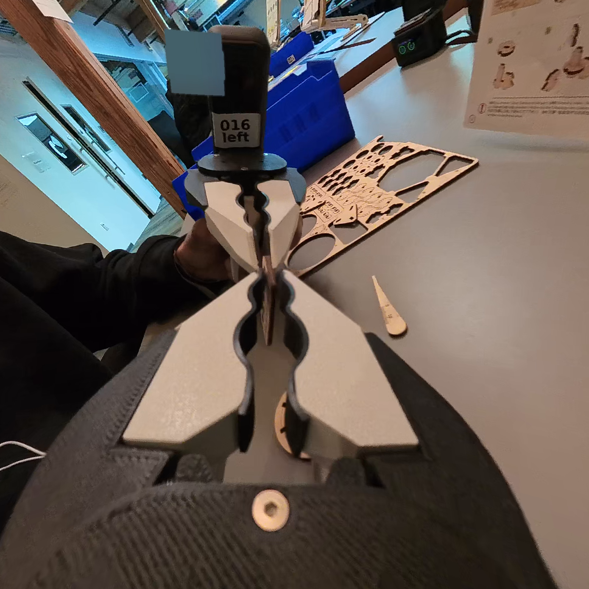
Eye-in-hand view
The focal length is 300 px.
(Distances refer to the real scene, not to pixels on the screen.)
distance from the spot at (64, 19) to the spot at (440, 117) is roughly 2048 millimeters
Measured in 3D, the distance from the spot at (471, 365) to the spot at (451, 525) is 124 millimeters.
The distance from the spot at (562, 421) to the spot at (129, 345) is 439 millimeters.
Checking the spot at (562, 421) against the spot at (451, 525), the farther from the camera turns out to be the spot at (562, 421).
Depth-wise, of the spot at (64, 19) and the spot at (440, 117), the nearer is the spot at (440, 117).
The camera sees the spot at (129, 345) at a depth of 409 millimeters.
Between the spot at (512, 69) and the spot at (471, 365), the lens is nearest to the spot at (471, 365).
